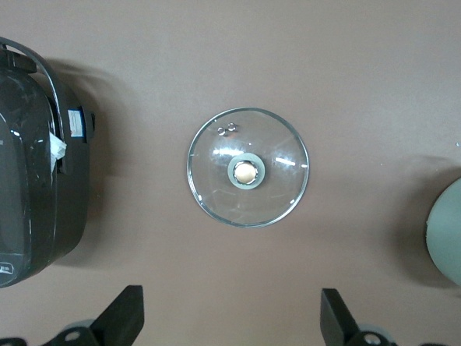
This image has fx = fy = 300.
Up-down offset from the TCP line to the lid seen at <248, 169>, per the wrist camera? I need it in millimeters. Tell me briefly.
Estimate: 66 mm up.
Sideways distance, fingertips to the lid seen at <248, 169>? I need it in millimeters. Tell me briefly.
Estimate: 3 mm right.
Along the approach direction, how far is the lid seen at <248, 169> past the fingertips? I need it in millimeters. Tell me briefly.
About 391 mm.
